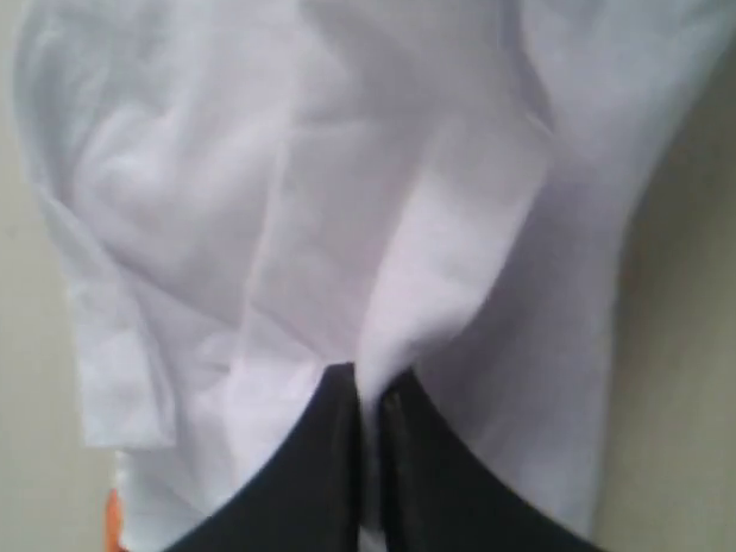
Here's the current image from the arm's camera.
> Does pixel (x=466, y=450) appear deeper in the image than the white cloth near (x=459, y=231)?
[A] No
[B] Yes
A
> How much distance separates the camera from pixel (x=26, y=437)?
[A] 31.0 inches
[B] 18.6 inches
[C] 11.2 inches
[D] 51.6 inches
C
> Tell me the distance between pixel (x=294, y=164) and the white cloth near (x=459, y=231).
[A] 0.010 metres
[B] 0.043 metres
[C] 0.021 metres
B
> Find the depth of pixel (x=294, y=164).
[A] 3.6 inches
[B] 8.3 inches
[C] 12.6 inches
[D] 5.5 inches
D
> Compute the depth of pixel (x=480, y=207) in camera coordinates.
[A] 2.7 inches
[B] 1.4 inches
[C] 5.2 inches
C
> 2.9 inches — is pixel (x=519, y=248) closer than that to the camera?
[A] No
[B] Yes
A
